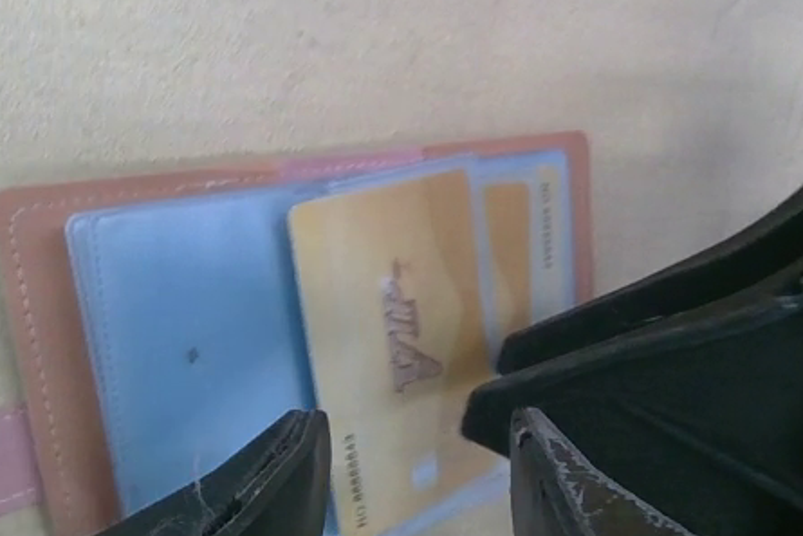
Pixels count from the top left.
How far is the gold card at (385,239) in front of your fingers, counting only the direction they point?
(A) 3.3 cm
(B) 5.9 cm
B
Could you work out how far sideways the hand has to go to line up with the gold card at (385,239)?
left 1.0 cm
